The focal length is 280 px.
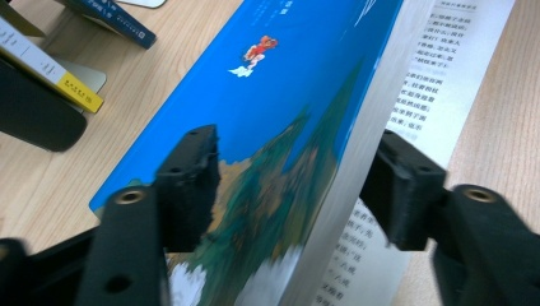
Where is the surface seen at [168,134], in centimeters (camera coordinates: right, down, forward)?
(-6.3, -1.1, 17.4)

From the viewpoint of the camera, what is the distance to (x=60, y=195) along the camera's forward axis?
0.21 metres

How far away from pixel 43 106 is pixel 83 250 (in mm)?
188

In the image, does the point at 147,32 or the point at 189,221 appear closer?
the point at 189,221

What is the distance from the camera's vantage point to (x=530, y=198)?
0.14m

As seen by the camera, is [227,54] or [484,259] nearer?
[484,259]

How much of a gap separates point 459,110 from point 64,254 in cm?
20.3

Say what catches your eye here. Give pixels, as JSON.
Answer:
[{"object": "blue cover", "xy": [287, 96]}]

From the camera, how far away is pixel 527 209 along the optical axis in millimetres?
141

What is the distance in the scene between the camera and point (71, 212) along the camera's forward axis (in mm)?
201

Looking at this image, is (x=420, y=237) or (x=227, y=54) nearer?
(x=420, y=237)

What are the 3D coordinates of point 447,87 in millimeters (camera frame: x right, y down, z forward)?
(116, -42, 178)

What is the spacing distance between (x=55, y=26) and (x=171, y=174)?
0.35 meters

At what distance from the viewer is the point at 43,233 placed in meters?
0.20

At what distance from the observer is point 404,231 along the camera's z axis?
0.253ft

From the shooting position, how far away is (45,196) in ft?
0.70

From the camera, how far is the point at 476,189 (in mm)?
70

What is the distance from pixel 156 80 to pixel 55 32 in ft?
0.56
